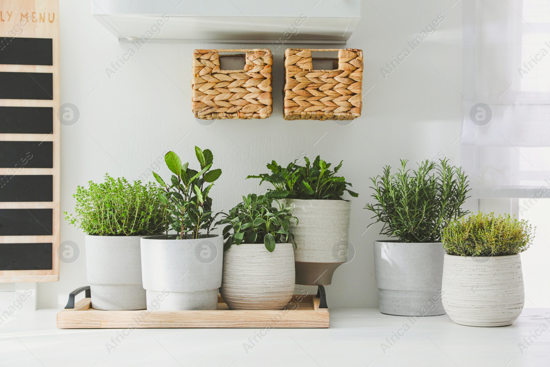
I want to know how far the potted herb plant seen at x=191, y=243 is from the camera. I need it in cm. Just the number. 92.5
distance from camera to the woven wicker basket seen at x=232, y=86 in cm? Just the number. 103.4
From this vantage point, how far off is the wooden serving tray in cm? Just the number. 93.5
